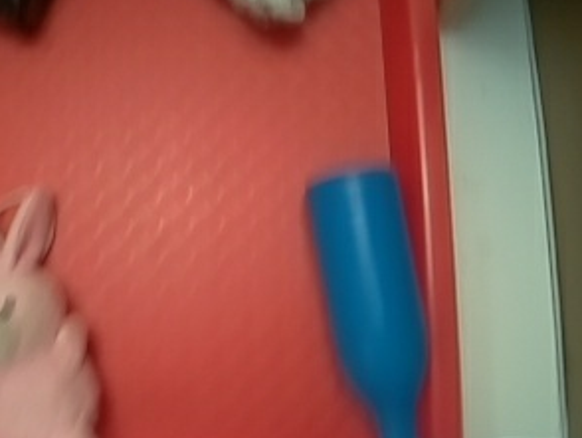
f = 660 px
Checking point column 388, row 335 against point column 460, row 343, the farther from the camera turns out to be point column 460, row 343.
The scene depth at point column 462, row 82 is 27.0 centimeters.
From the viewpoint of this photo, point column 476, row 258 is 26.0 centimeters away.
Taking depth into account, point column 462, row 82 and point column 460, row 343 are 10.1 centimeters apart.
distance from point column 145, row 135 to point column 388, row 335 is roughly 11.6 centimeters
